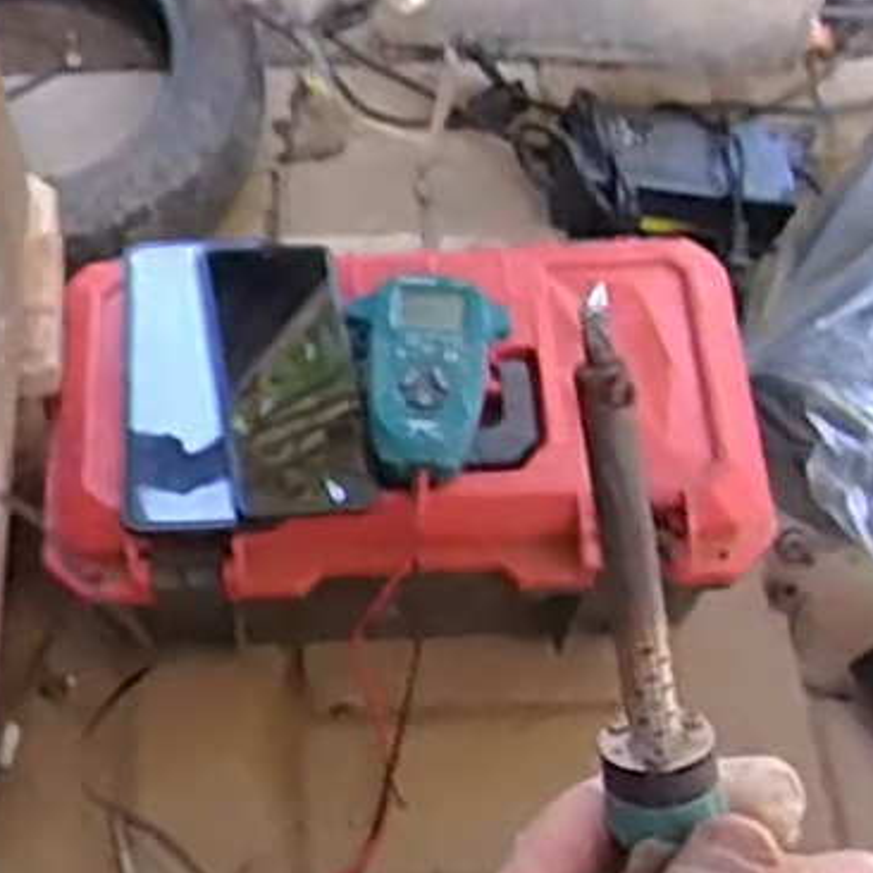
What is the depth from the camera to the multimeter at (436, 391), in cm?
74.3
